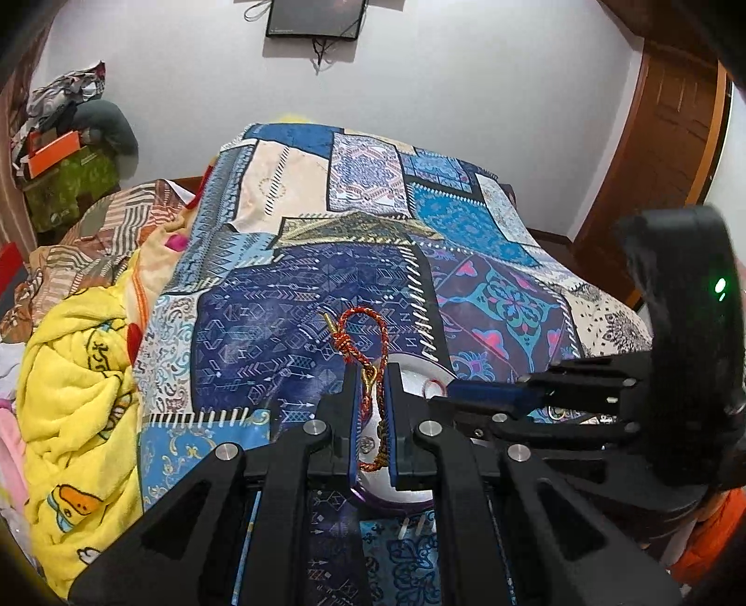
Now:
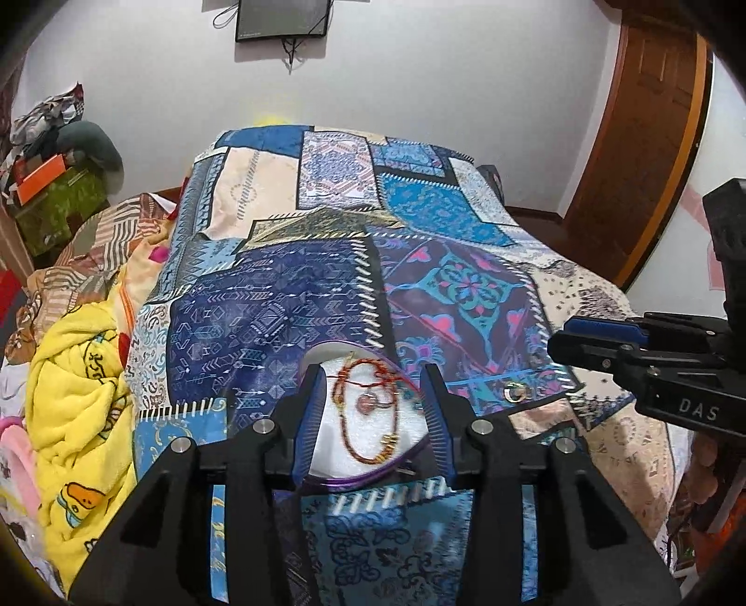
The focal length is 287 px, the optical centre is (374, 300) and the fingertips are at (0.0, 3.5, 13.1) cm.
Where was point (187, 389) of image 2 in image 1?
[216, 395]
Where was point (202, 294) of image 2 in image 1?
[237, 289]
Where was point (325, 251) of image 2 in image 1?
[375, 256]
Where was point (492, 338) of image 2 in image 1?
[535, 356]
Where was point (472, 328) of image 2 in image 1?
[518, 345]
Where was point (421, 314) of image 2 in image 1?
[472, 328]
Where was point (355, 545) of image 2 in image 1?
[420, 568]
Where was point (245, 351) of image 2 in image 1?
[294, 357]
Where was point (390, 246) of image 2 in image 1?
[438, 257]
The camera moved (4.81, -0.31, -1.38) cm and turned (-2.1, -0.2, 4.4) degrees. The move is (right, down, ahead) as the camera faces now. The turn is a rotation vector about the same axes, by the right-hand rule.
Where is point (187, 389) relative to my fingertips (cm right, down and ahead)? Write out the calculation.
In image 1: (216, 395)
Lens distortion: too large to triangulate
Depth ≈ 19.6 cm
Right of the camera ≈ -15.8 cm
Down from the camera ≈ 7.5 cm
Offset = (right, down, depth) - fingertips = (-15.8, 7.5, 19.6) - (0.0, 3.5, 13.1) = (-15.8, 4.0, 6.5) cm
Between the fingers? no
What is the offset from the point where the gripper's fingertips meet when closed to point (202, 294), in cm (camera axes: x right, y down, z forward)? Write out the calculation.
In image 1: (237, 289)
Lens distortion: too large to triangulate
Depth ≈ 24.1 cm
Right of the camera ≈ -16.5 cm
Down from the camera ≈ -0.6 cm
Offset = (right, down, depth) - fingertips = (-16.5, -0.6, 24.1) - (0.0, 3.5, 13.1) = (-16.5, -4.1, 11.0) cm
Between the fingers? no
